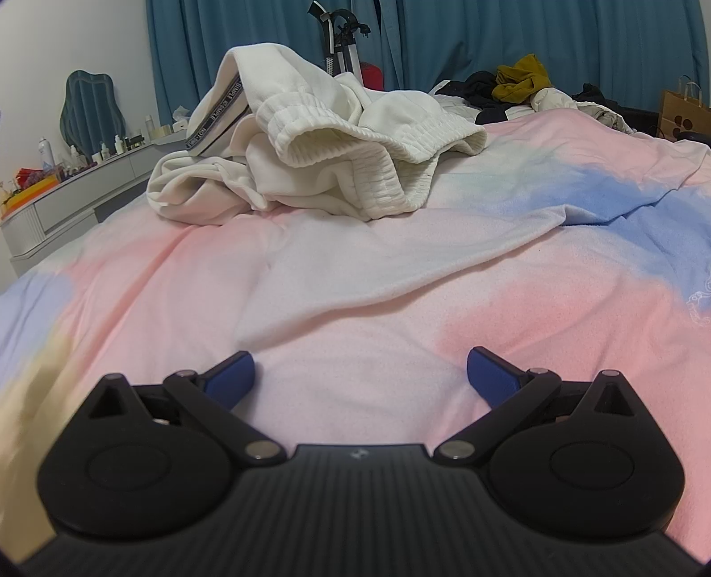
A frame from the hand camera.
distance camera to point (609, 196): 24.4 cm
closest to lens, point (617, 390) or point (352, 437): Point (617, 390)
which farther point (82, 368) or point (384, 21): Point (384, 21)
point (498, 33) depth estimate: 104.4 cm
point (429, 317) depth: 16.8 cm
